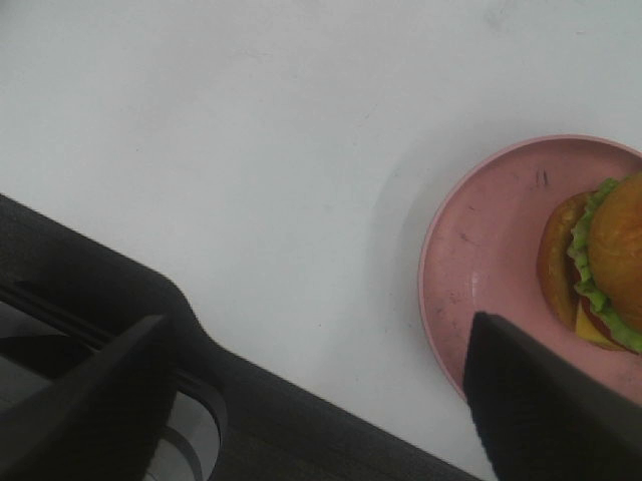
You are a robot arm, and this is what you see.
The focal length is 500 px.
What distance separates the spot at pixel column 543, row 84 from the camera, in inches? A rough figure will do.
15 inches.
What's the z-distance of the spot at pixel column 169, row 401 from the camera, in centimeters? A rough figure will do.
11 centimeters.
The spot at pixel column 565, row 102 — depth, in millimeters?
379 millimeters.
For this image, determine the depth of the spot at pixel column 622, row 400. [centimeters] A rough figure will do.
8 centimeters.
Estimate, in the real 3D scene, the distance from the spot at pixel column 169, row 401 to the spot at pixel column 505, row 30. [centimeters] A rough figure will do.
37 centimeters.
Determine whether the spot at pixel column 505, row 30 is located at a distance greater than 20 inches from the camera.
No.
